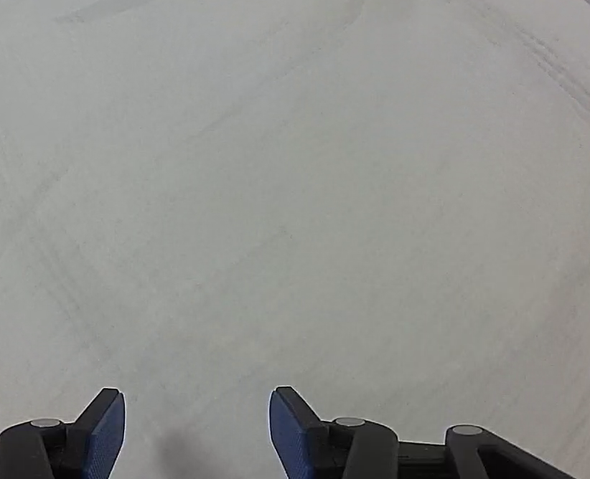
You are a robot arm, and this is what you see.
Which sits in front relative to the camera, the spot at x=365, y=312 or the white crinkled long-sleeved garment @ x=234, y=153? The spot at x=365, y=312.
